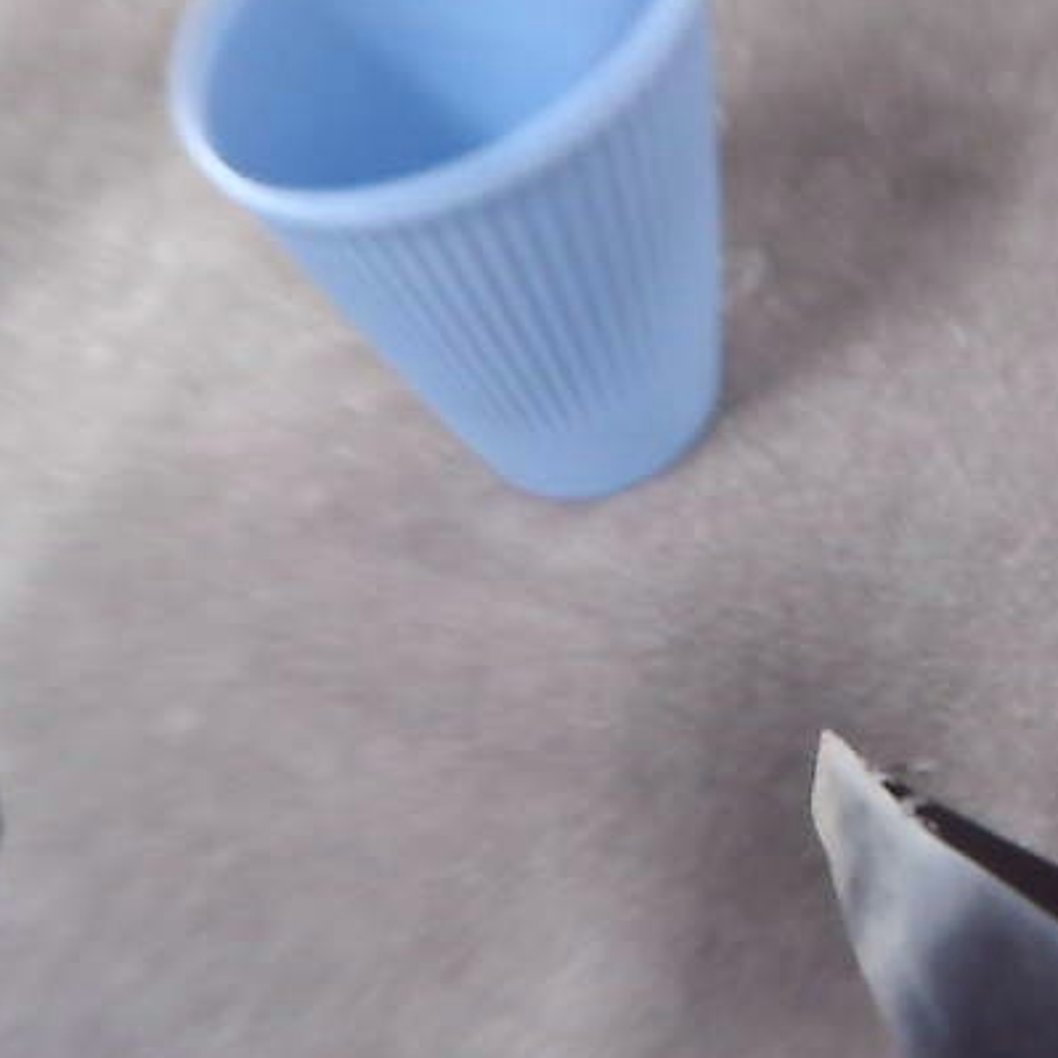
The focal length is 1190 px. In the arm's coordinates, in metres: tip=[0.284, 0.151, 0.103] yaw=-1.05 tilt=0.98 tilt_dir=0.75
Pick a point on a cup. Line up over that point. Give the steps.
Cup: at (460, 115)
Spot straight below the gripper: (582, 983)
Gap right in the image ≈ -0.001 m
Gap up in the image ≈ 0.147 m
Image right, in the arm's axes = (cos(yaw), sin(yaw)) = (cos(-1.05), sin(-1.05)) = (0.498, -0.867)
Image up, in the arm's axes = (-sin(yaw), cos(yaw)) = (0.867, 0.498)
Move = gap right × image right + gap up × image up = -0.001 × (0.498, -0.867) + 0.147 × (0.867, 0.498) = (0.127, 0.074) m
Goal = tip + move = (0.284, 0.151) + (0.127, 0.074) = (0.411, 0.225) m
Length of the move = √(0.127² + 0.074²) = 0.147 m
Lined up before the move (within 0.02 m)? 0.147 ≥ 0.02, so no
